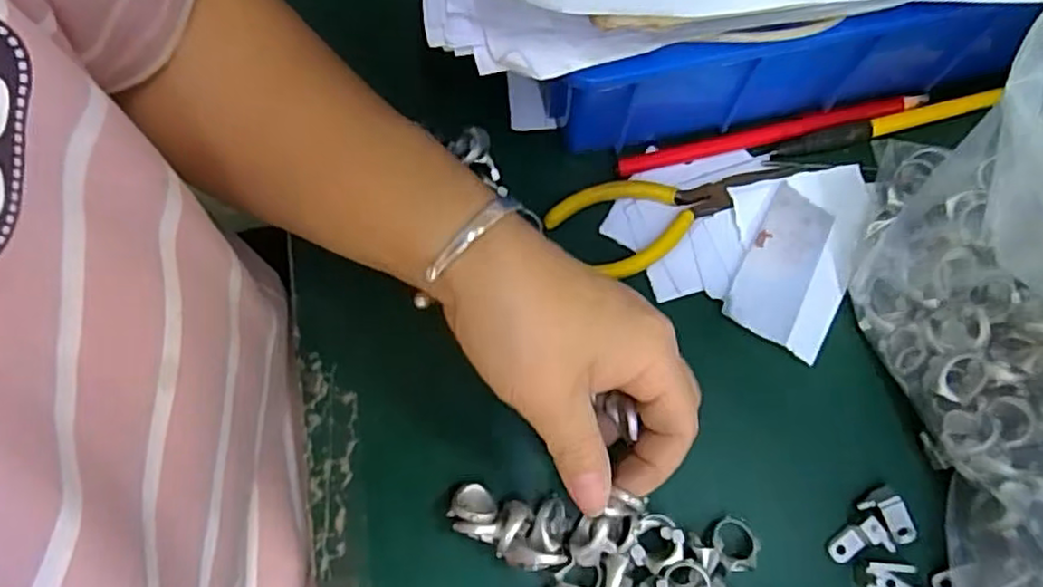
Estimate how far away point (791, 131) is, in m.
0.334
